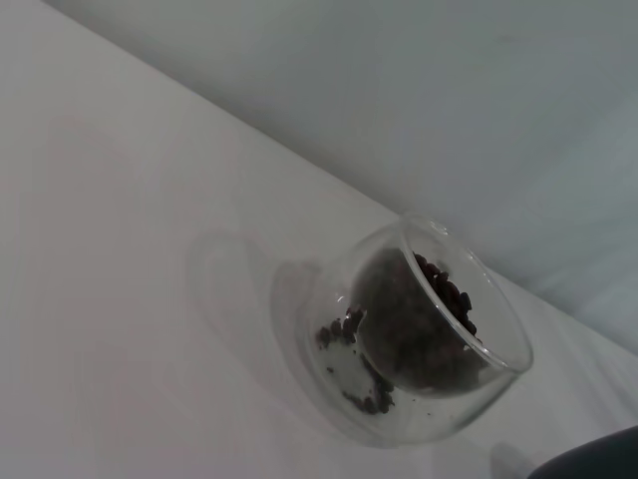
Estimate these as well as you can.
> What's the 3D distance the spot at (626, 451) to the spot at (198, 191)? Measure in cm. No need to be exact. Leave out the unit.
25
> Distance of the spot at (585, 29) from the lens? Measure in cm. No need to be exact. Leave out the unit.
43
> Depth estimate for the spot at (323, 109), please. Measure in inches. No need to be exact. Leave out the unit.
17
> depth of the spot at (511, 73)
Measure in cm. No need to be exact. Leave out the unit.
44
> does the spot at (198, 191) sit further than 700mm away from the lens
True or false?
false
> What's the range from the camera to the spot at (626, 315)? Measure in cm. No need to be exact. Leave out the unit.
73
